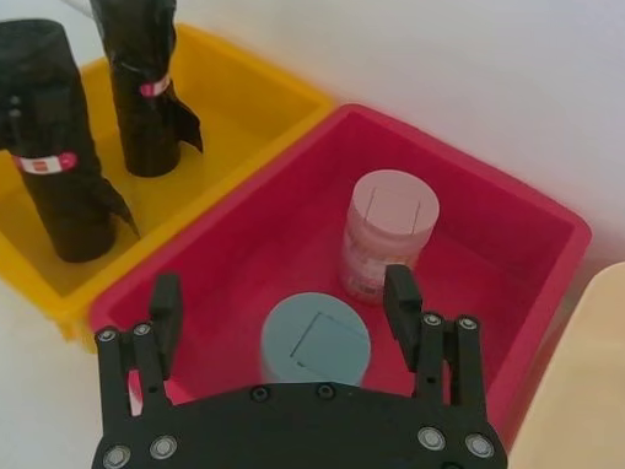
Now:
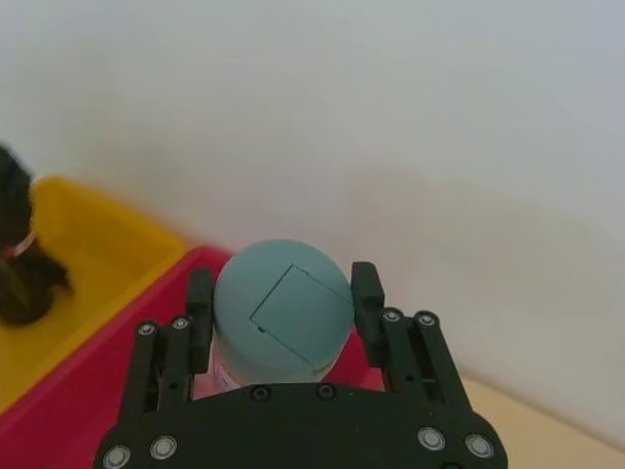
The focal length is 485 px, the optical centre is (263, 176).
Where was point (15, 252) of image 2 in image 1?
[154, 90]
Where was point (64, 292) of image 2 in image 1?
[193, 148]
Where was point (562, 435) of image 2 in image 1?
out of view
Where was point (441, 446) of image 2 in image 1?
on the gripper
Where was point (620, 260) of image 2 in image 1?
out of view
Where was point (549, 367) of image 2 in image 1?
out of view
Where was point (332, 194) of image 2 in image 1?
[546, 33]
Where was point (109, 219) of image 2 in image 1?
[244, 71]
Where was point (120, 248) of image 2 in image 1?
[253, 106]
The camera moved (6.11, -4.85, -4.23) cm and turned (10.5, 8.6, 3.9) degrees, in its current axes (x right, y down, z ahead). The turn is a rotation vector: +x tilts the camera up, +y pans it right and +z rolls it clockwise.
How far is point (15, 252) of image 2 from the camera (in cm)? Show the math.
In image 1: (154, 90)
Lens distortion: small
Corrected for the turn = (154, 90) rotated by (-10.5, -8.6, -3.9) degrees = (73, 188)
Parallax in y = 188 − 252 = -64 px
Pixels from centre = 188 − 176 = 12 px
Depth = (focal length × move down − pixels from centre × move ahead) ÷ parallax = (485 × (-4.85) − 12 × (-4.23)) ÷ (-64) = (-2352.25 − (-50.76)) ÷ (-64) = -2301.49 ÷ (-64) = 36.0 cm
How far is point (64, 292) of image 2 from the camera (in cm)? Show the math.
In image 1: (193, 148)
Lens distortion: small
Corrected for the turn = (193, 148) rotated by (-10.5, -8.6, -3.9) degrees = (117, 246)
Parallax in x = 117 − 64 = 53 px
Pixels from centre = 117 − 263 = -146 px
Depth = (focal length × move right − pixels from centre × move ahead) ÷ parallax = (485 × 6.11 − (-146) × (-4.23)) ÷ 53 = (2963.35 − 617.58) ÷ 53 = 2345.77 ÷ 53 = 44.3 cm
